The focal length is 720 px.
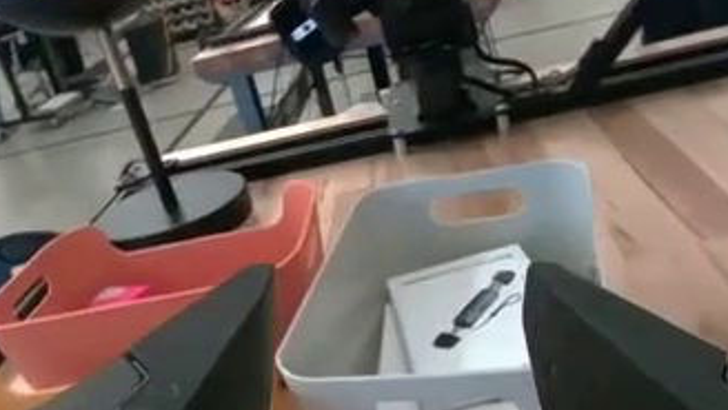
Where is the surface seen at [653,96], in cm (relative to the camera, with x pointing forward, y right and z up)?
(72.6, 29.2, 11.0)

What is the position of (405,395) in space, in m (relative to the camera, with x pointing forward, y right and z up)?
(0.276, 0.015, -0.072)

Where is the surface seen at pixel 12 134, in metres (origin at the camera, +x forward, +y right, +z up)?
(4.956, -2.468, 0.500)

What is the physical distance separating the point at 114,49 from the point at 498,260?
406 mm

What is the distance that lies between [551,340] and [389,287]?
34.1 cm

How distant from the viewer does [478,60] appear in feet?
2.47

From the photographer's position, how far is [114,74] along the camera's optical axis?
0.65 m

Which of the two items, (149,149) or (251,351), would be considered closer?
(251,351)

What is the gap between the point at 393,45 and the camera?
0.72 m

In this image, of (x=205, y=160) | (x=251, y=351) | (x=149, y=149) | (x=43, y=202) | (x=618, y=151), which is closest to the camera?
(x=251, y=351)

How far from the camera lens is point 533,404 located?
0.874 ft

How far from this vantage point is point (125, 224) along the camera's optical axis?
67.5 cm

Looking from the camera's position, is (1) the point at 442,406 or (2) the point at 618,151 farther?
(2) the point at 618,151

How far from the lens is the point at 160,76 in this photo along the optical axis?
5.14 meters

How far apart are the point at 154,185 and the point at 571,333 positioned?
2.349 feet

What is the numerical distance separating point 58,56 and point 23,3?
16.418ft

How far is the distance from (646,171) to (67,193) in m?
3.53

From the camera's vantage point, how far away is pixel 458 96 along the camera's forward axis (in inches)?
29.77

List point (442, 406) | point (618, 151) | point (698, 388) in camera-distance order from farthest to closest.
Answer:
point (618, 151) → point (442, 406) → point (698, 388)

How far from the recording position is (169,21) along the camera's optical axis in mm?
4779

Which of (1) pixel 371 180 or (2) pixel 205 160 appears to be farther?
(2) pixel 205 160

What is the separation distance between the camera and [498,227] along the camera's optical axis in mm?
445

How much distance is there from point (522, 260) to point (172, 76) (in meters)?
5.11
